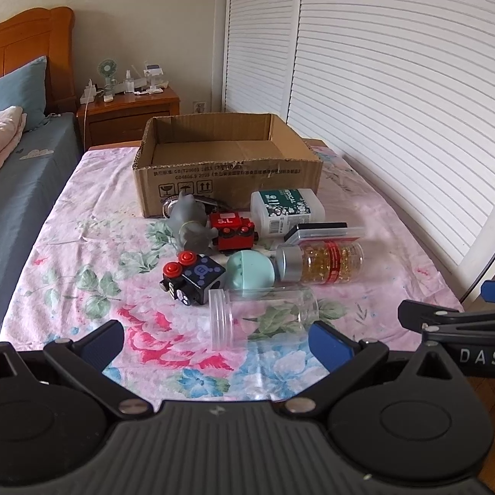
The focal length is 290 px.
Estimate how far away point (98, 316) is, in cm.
26.4
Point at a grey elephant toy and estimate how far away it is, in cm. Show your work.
Pixel: (187, 222)
Edge pixels: (172, 233), (206, 214)
Apparent size = sqrt((206 - 172)**2 + (233 - 214)**2) = 39 px
Actual size ~ 4.5 cm
Distance from the camera = focal length * actual size / apparent size = 290 * 4.5 / 39 = 33.5 cm
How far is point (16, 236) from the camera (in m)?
0.486
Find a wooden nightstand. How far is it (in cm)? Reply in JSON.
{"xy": [119, 121], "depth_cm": 111.5}
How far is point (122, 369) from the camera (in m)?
0.224
